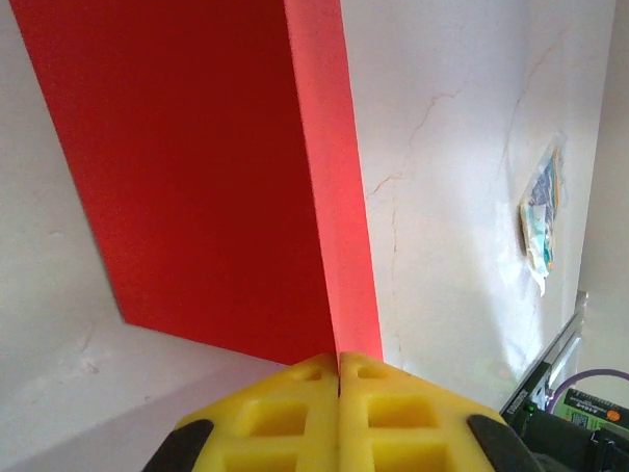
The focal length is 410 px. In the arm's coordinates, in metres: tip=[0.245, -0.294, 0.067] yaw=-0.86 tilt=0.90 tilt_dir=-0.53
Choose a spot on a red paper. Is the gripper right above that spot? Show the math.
Red paper: pixel (199, 150)
Spot straight below the gripper: (212, 315)
Error right in the picture ≈ -0.020 m
Error up in the picture ≈ 0.052 m
Picture right, in the arm's axes = (cos(yaw), sin(yaw)) = (cos(-0.86), sin(-0.86)) = (0.652, -0.758)
Picture up, in the arm's axes = (-sin(yaw), cos(yaw)) = (0.758, 0.652)
Move = error right * picture right + error up * picture up = -0.020 * (0.652, -0.758) + 0.052 * (0.758, 0.652) = (0.026, 0.049) m
Goal = tip + move = (0.245, -0.294) + (0.026, 0.049) = (0.271, -0.245) m
Length of the move = sqrt(0.026^2 + 0.049^2) = 0.055 m
Lined up (within 0.02 m)? 0.055 >= 0.02, so no
